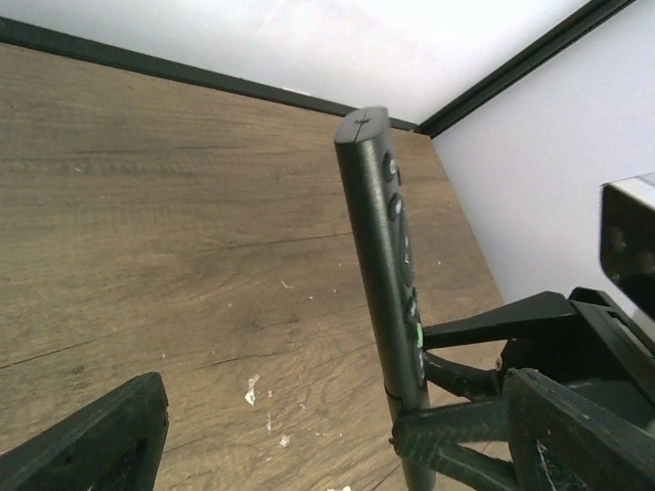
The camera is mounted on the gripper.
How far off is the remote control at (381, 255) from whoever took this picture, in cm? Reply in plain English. The remote control at (381, 255) lies at roughly 11.0 cm from the camera.
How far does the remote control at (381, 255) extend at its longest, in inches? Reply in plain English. The span of the remote control at (381, 255) along its longest direction is 4.1 in.
